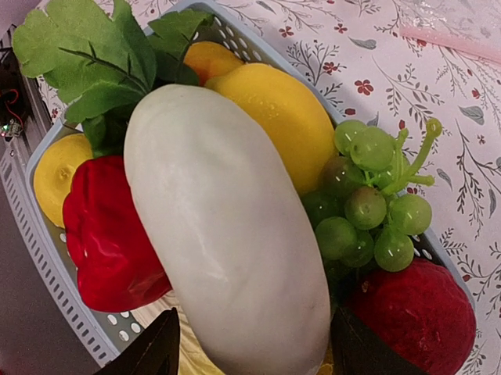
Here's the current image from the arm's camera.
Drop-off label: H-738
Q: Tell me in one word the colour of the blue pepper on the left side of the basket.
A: Red
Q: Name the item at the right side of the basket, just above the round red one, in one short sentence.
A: It is a bunch of green grapes.
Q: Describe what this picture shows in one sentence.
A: A basket of fruit and vegetables, with a long white one on top, sits on a flower-patterned cloth.
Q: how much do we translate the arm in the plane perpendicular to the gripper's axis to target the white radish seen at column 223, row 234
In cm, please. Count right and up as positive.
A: [-0.8, 4.8]
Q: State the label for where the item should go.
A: H-738
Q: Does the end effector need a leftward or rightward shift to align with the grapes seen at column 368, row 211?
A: right
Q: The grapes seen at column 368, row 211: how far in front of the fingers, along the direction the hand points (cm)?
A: 2.3
